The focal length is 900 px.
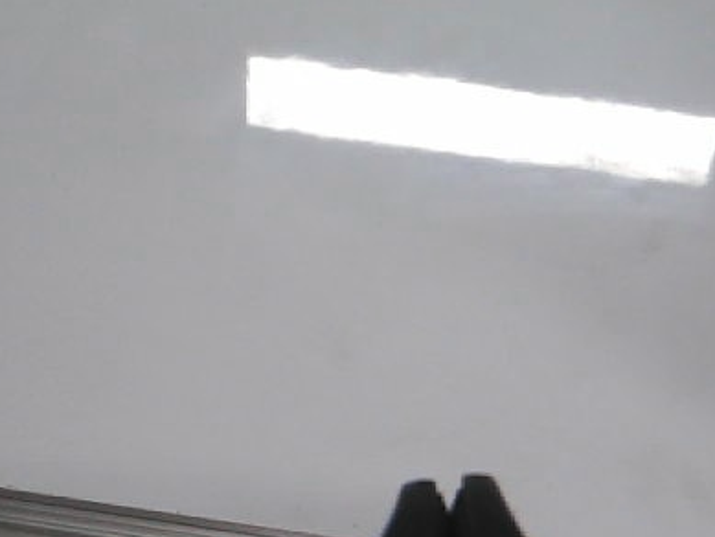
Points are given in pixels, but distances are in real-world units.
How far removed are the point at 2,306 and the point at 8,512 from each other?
0.207 feet

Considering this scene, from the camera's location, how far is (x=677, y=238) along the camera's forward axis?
30.0 centimetres

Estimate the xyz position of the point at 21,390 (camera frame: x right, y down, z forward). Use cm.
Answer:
(-10.1, 3.7, 28.4)

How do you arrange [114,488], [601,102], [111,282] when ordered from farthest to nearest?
[601,102]
[111,282]
[114,488]

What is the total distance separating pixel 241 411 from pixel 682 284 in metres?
0.15

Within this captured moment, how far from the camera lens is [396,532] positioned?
96mm

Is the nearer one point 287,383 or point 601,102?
point 287,383

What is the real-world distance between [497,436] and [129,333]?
0.391 ft

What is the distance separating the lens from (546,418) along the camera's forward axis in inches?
11.02

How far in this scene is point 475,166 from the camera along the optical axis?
0.31 metres

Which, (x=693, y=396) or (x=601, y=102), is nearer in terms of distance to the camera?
(x=693, y=396)

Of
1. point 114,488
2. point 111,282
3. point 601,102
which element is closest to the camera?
point 114,488

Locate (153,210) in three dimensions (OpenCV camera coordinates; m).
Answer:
(-0.066, -0.019, 0.303)

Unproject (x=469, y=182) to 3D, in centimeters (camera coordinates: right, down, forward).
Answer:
(3.8, -2.9, 30.7)

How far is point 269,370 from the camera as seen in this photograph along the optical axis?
0.28 m

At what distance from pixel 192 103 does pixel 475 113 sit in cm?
9.7

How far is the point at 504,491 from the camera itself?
272 millimetres

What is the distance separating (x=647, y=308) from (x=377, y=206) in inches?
3.80

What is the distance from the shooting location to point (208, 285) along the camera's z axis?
0.967 ft

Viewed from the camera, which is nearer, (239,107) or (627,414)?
(627,414)

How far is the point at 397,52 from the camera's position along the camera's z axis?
0.32 meters

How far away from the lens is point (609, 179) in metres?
0.31

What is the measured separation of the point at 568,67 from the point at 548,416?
128mm
